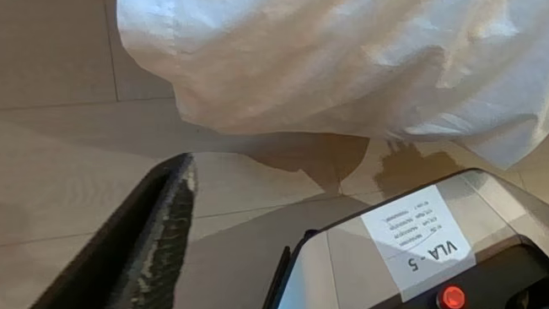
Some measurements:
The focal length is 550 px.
Prompt: How far from the camera would you say the spot at (324, 159) is?
Response: 33.7 inches

Prompt: Would you say the spot at (473, 203) is behind the spot at (26, 223), depth-wise, from the camera's view? True or false?
Response: False

Prompt: Which would the camera see as farther away: the spot at (221, 251) or the spot at (381, 141)?
Response: The spot at (381, 141)

Prompt: Check: the spot at (63, 194) nearer than 73 inches to camera? True or false?
Response: True

Prompt: If I'm looking through this camera, how far away is the spot at (457, 132)?
Response: 22.5 inches

Prompt: For the log: distance between the spot at (381, 141) and the spot at (324, 159)?
Response: 4.3 inches

